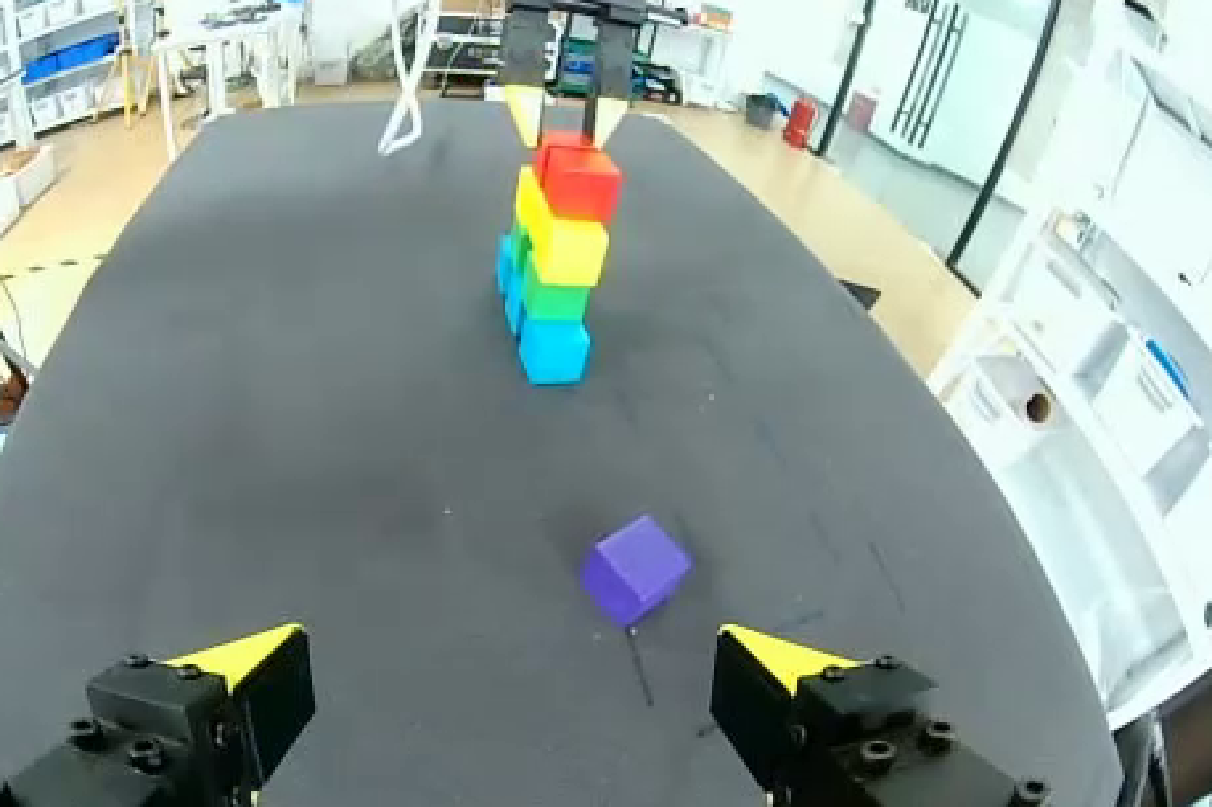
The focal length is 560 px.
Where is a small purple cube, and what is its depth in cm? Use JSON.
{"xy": [636, 564], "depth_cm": 21.2}
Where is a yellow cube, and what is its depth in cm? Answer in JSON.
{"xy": [572, 247], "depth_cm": 26.7}
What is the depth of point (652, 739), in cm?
19.1
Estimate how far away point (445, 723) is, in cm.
18.7
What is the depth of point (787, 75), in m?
3.638
